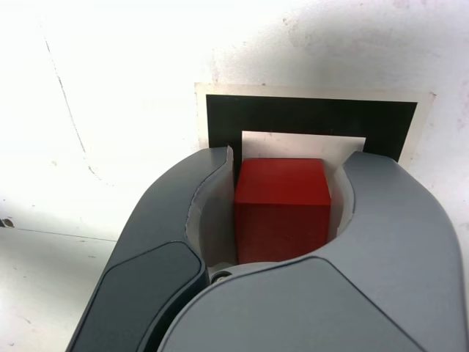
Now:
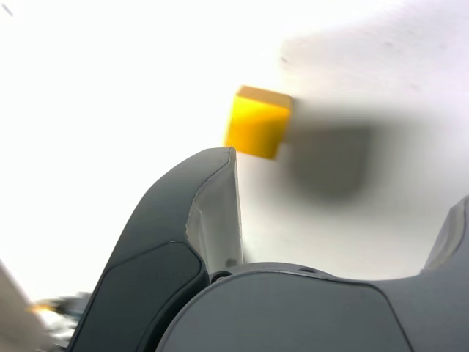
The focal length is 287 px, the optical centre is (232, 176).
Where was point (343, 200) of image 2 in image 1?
out of view
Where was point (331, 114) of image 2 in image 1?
out of view
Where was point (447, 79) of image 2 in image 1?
out of view
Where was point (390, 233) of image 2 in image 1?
out of view
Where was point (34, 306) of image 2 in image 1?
out of view
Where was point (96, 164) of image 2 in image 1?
out of view
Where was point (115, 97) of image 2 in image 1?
out of view
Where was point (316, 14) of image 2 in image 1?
out of view
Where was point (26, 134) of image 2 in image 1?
out of view
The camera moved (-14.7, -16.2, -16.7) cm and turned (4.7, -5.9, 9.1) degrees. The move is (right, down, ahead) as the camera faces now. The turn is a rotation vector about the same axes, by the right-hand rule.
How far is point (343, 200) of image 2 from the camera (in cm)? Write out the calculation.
In image 1: out of view, so can't triangulate
Estimated depth ≈ 25.8 cm
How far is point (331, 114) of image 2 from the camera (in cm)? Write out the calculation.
In image 1: out of view, so can't triangulate
Estimated depth ≈ 22.3 cm
